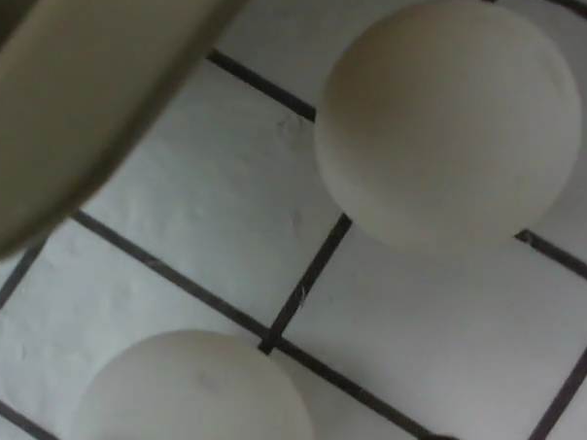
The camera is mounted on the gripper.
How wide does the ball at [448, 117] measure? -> Approximately 0.040 metres.
